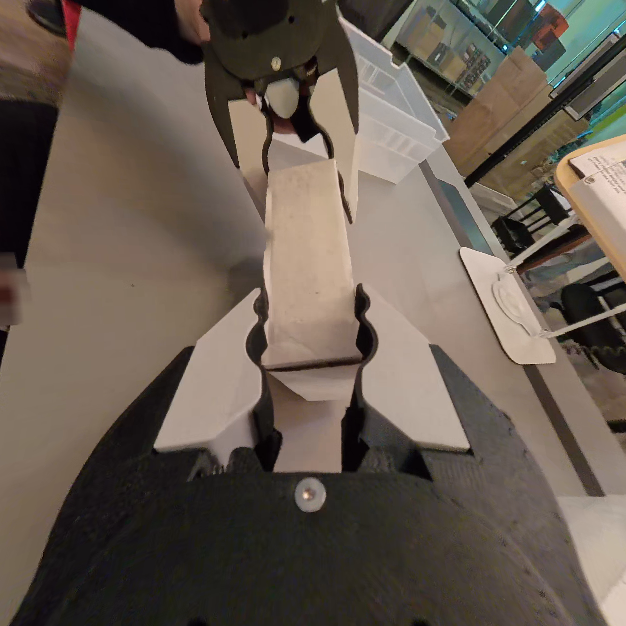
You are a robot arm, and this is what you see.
Can you tell how far the long white cardboard mailer box @ <306, 257> is from the camera (inches)?
Answer: 6.1
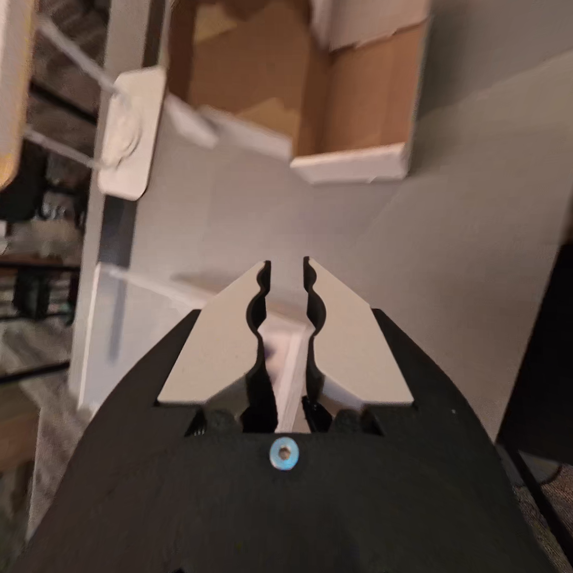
Can you tell how far the point at <243, 185> is from the camera (inches)?
Answer: 13.3
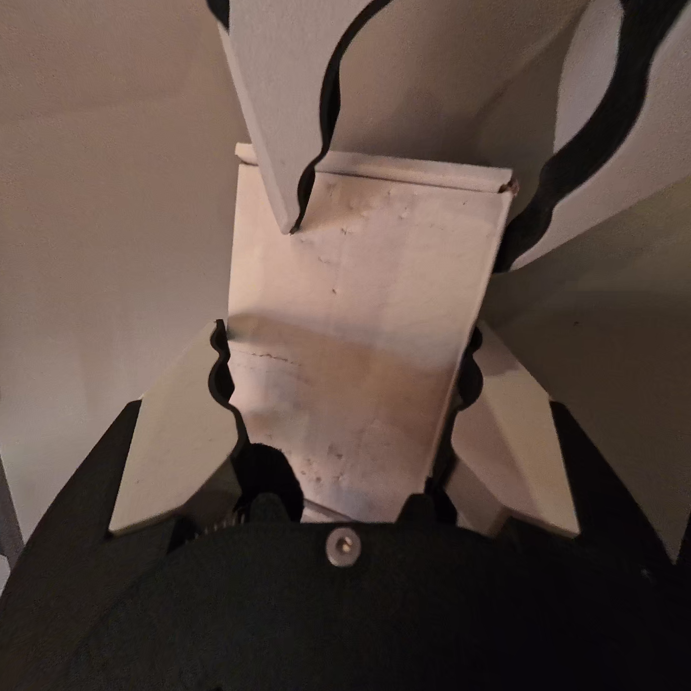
Can you tell how far the pale table @ <104, 224> is from the camera (inches)?
Answer: 8.3
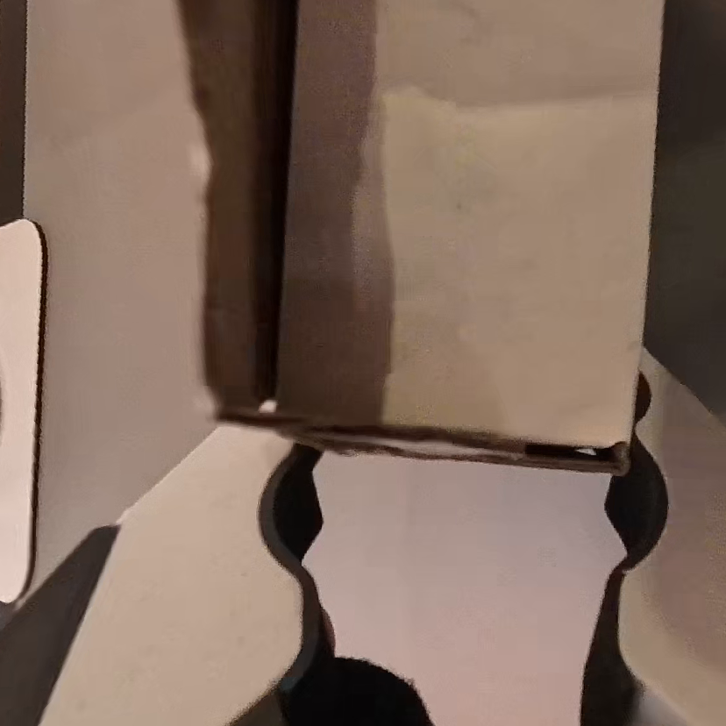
Can you tell how far the white mailer box @ <487, 46> is from the camera (inches)?
Answer: 3.9
